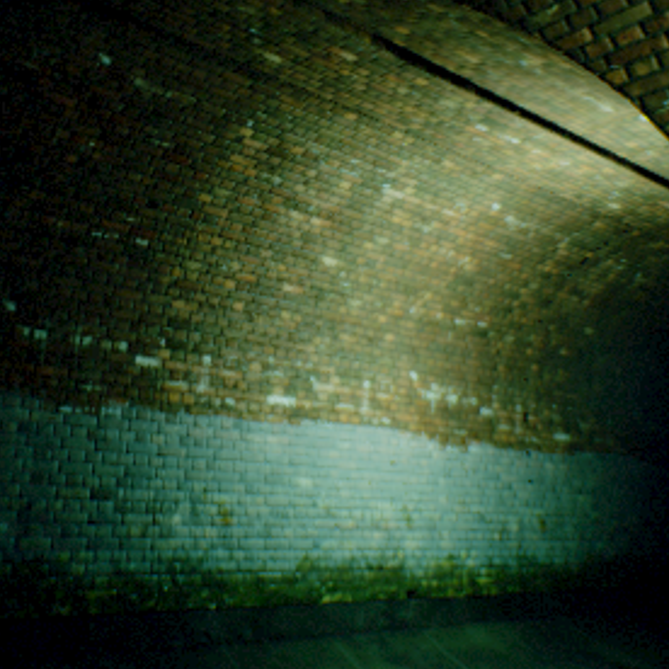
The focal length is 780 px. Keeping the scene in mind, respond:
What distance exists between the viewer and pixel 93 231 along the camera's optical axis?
251 inches

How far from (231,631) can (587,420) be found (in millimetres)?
6700

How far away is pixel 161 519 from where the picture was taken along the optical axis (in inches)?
273

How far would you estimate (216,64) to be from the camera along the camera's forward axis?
583cm

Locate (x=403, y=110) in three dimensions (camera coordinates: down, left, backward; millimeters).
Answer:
(-1926, -574, -6670)

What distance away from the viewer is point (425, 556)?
935 cm

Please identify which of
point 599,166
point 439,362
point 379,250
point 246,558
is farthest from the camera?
point 439,362

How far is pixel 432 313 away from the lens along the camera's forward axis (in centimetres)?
965

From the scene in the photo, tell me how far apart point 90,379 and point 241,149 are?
240 centimetres

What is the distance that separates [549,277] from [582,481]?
2917 millimetres

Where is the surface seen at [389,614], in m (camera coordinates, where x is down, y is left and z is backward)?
(2.65, -0.41, -8.65)

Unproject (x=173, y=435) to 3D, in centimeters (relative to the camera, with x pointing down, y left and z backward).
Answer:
(87, 147, -709)

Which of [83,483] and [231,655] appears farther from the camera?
[231,655]

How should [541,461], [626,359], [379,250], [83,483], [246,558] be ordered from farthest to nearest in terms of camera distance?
[626,359], [541,461], [379,250], [246,558], [83,483]

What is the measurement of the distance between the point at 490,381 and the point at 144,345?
16.9 ft

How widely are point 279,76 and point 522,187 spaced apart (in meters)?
3.73

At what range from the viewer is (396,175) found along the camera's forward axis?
26.0ft

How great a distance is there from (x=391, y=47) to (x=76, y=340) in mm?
3497

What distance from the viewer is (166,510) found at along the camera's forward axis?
6.97 metres

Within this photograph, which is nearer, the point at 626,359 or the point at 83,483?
the point at 83,483

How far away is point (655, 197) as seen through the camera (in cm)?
903

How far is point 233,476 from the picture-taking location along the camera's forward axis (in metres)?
7.56

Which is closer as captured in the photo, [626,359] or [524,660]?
[524,660]
